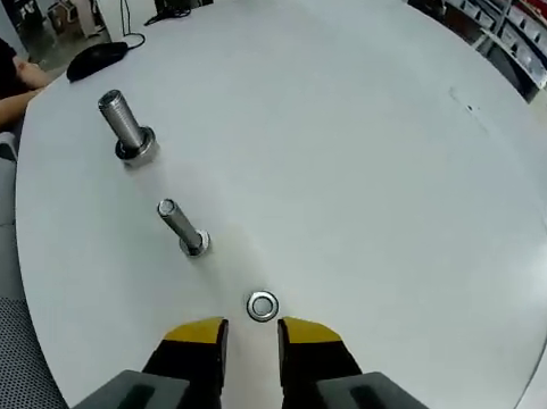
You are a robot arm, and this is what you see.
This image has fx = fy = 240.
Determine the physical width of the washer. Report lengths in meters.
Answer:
0.020m or so.
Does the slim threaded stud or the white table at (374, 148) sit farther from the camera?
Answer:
It's the white table.
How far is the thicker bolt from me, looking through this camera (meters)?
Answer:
Around 0.152m.
